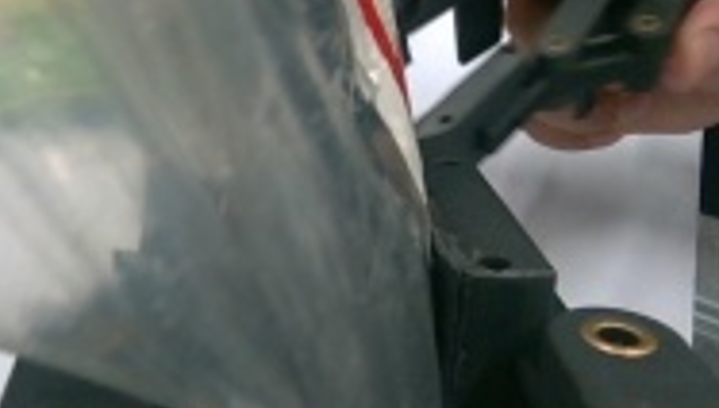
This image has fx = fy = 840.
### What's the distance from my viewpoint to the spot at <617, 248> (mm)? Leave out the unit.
349

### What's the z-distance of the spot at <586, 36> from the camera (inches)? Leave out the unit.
8.7

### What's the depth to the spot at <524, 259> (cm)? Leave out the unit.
8.6

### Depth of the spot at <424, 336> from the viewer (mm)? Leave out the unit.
84

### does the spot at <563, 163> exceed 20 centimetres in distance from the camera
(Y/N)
Y.

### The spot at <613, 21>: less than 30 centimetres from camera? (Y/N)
Y.

